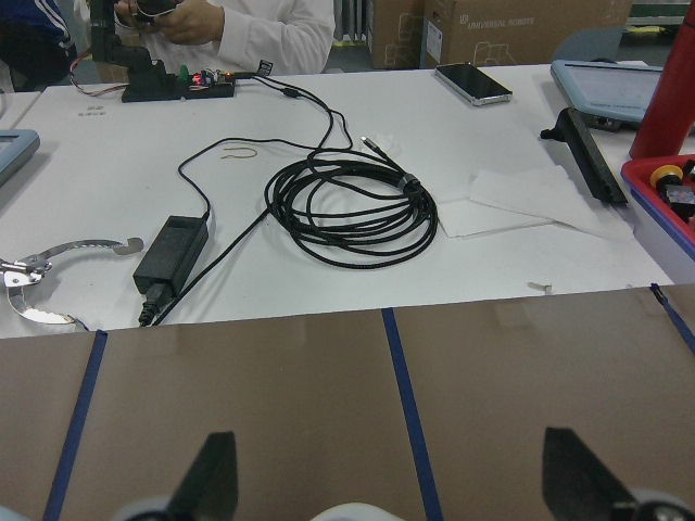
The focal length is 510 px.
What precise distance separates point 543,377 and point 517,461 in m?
0.076

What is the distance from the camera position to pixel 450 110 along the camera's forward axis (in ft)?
2.870

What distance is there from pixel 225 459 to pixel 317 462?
22.1 cm

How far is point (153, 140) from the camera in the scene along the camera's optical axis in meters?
0.799

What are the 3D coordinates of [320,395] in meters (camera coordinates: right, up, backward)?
(-0.022, -0.101, -0.376)

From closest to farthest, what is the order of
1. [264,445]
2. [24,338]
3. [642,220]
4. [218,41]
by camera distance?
[264,445], [24,338], [642,220], [218,41]

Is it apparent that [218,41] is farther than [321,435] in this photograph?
Yes

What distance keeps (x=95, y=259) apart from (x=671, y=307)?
602 millimetres

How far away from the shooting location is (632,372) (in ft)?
1.279

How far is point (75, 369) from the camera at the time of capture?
1.283ft

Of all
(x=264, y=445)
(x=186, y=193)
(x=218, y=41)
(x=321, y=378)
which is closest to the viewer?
(x=264, y=445)

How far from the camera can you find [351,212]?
0.660 m

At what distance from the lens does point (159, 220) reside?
0.648 metres

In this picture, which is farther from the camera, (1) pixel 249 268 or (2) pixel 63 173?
(2) pixel 63 173

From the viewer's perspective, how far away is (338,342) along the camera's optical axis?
16.19 inches

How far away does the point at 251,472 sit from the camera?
333 mm

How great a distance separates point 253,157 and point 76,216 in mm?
254

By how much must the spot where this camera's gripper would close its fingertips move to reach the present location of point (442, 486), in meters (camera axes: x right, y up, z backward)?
(0.048, -0.089, -0.166)

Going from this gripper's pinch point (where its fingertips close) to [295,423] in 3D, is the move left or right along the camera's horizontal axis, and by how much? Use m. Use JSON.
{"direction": "left", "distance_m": 0.050}

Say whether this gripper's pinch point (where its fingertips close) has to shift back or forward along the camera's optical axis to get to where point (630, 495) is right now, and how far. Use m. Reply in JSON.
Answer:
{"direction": "back", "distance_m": 0.048}

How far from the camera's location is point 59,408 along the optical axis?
1.204 ft

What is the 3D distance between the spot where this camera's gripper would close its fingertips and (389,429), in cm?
20.6

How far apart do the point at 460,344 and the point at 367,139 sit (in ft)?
1.450

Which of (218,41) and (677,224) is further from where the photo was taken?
(218,41)

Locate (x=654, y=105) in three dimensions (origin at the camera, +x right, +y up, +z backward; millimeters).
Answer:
(425, 216, -702)

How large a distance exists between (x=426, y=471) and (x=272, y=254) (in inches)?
13.29

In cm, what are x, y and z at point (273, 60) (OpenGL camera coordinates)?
(-17.9, 46.9, -118.1)
